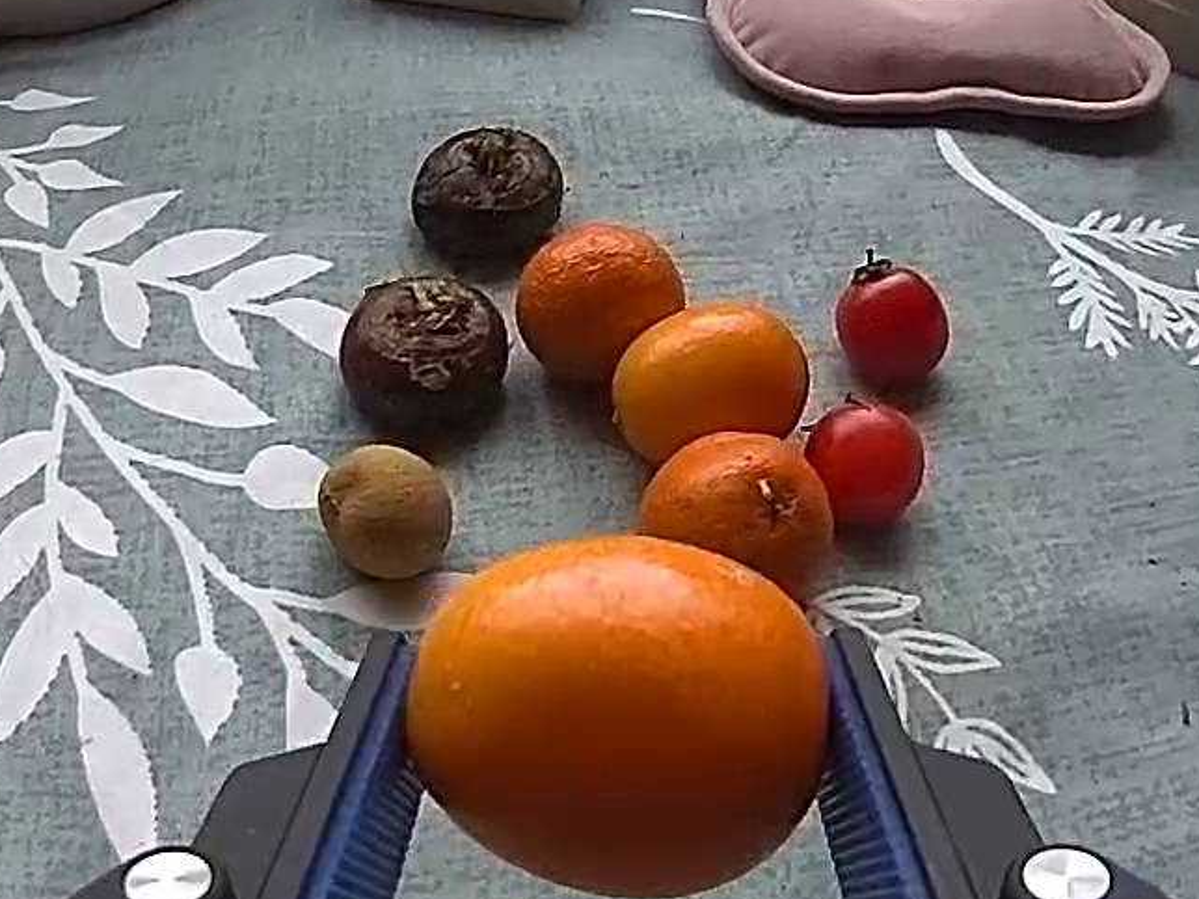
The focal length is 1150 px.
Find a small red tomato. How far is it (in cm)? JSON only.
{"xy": [870, 455], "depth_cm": 24.6}
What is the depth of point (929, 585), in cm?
24.3
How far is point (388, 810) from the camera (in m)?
0.10
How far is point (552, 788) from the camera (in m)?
0.10
